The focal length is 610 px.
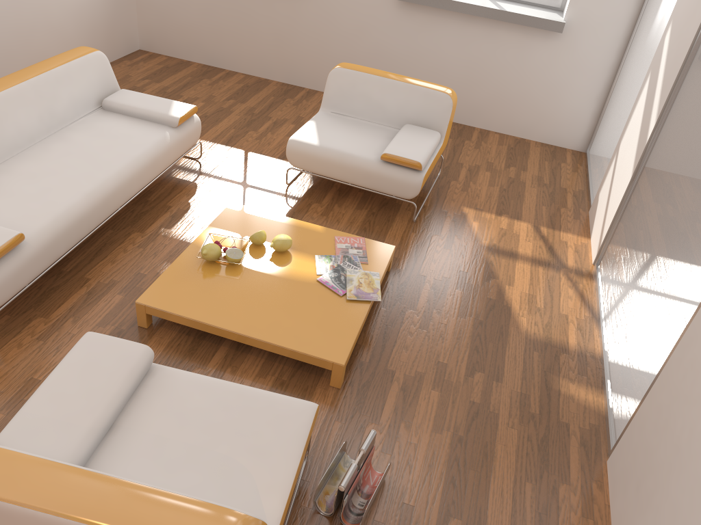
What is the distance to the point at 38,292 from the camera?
2940 mm

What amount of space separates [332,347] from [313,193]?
1633 mm

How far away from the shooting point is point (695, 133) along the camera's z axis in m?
2.63

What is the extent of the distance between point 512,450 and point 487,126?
137 inches

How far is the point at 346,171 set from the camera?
3.84 meters

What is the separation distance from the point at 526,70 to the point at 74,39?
12.2ft

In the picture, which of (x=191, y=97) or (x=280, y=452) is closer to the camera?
(x=280, y=452)

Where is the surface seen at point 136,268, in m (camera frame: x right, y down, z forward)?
(-1.12, 0.03, 3.18)

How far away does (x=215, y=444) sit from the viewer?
1952 millimetres

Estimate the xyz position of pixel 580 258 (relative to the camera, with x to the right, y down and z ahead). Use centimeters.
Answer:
(145, -2, 382)

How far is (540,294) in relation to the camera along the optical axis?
3459 mm

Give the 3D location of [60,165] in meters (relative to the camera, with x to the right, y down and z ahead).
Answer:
(-1.54, -0.52, 3.23)

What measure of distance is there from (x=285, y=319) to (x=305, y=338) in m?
0.15

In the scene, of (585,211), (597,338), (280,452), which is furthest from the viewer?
(585,211)

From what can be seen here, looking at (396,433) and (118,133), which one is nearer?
(396,433)

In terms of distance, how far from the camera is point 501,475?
7.96 ft

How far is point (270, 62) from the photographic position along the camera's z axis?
559 cm

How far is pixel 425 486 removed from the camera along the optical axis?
2341 mm

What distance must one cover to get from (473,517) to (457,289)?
1395mm

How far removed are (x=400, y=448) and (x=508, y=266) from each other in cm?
157

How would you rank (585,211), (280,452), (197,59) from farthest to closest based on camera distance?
(197,59)
(585,211)
(280,452)

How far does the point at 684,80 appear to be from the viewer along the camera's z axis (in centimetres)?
300

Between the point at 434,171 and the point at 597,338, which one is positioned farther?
the point at 434,171
